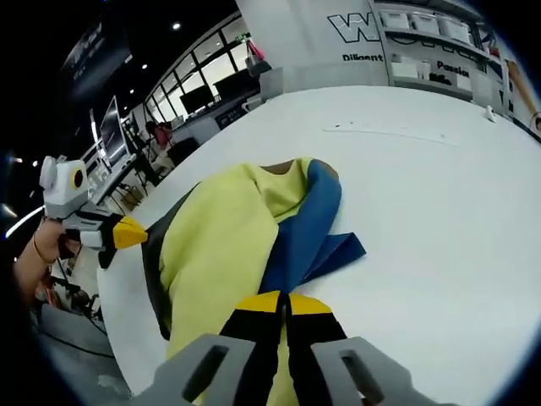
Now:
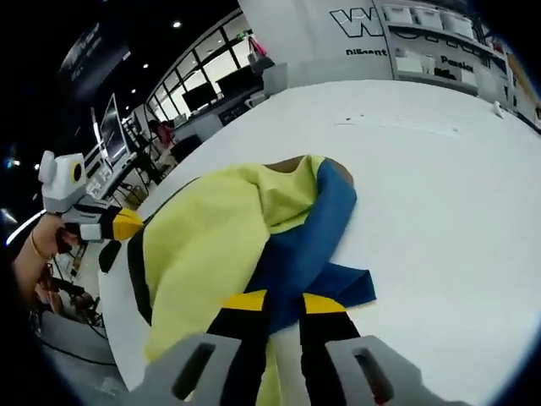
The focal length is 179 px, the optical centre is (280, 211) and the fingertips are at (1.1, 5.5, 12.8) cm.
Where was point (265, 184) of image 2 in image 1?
[261, 184]
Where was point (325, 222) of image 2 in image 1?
[312, 218]
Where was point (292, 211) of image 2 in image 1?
[283, 207]
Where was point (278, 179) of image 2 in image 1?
[272, 180]
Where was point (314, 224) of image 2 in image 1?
[302, 218]
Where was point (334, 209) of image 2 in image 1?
[321, 205]
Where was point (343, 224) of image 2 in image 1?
[330, 219]
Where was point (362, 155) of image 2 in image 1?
[349, 159]
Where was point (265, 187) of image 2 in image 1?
[262, 186]
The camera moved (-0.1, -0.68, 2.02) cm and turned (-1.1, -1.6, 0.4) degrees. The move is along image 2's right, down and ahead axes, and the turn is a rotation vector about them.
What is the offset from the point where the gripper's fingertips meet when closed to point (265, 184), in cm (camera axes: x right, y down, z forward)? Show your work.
In image 1: (261, 184)
Lens distortion: small
Corrected for the turn = (261, 184) rotated by (1.1, 1.6, -0.4) degrees = (266, 181)
Shift in y = 181 - 184 = -3 px, too small to triangulate
Depth: about 16.6 cm
Right of the camera = (x - centre x) * depth / focal length = (265 - 280) * 16.6 / 179 = -1.4 cm
Down from the camera = (y - centre y) * depth / focal length = (184 - 211) * 16.6 / 179 = -2.5 cm
Offset = (right, down, depth) - fingertips = (-1.4, -2.5, 16.6) - (1.1, 5.5, 12.8) = (-2.5, -8.0, 3.8) cm
Between the fingers? no
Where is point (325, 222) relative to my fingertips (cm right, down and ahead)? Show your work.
In image 1: (312, 218)
Lens distortion: small
Corrected for the turn = (312, 218) rotated by (1.1, 1.6, -0.4) degrees = (317, 214)
Shift in x = 317 - 325 = -8 px, too small to triangulate
Depth: about 13.4 cm
Right of the camera = (x - centre x) * depth / focal length = (325 - 280) * 13.4 / 179 = 3.4 cm
Down from the camera = (y - centre y) * depth / focal length = (222 - 211) * 13.4 / 179 = 0.8 cm
Offset = (right, down, depth) - fingertips = (3.4, 0.8, 13.4) - (1.1, 5.5, 12.8) = (2.3, -4.7, 0.6) cm
Between the fingers? no
